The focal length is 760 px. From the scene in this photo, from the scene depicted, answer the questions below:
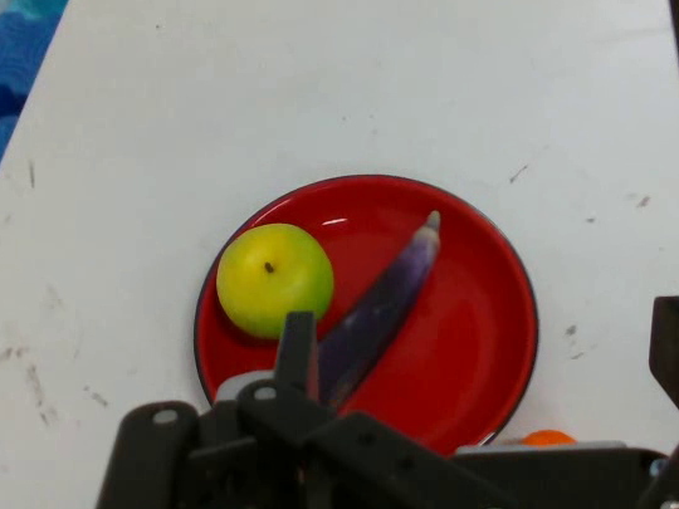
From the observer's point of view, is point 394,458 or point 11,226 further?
point 11,226

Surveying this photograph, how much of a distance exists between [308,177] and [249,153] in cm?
6.1

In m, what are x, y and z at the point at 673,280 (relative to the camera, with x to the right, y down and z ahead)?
(0.257, 0.020, 0.584)

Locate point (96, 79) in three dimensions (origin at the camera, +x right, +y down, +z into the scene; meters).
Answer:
(-0.231, -0.167, 0.732)

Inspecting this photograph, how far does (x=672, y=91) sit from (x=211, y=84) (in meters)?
0.42

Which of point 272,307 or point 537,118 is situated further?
point 537,118

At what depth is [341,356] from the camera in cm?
53.2

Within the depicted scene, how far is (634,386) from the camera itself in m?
0.54

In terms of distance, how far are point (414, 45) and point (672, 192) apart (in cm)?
27.4

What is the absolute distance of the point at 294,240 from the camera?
546 mm

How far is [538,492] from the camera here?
10.8 cm

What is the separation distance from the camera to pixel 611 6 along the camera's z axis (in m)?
0.75

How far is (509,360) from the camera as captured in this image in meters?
0.53

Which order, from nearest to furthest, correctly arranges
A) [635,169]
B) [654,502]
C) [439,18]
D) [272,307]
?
[654,502] → [272,307] → [635,169] → [439,18]

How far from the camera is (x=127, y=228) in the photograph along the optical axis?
64.1 cm

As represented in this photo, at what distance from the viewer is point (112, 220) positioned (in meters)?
0.65

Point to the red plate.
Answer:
(483, 316)

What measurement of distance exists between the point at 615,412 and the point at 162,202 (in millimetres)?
395
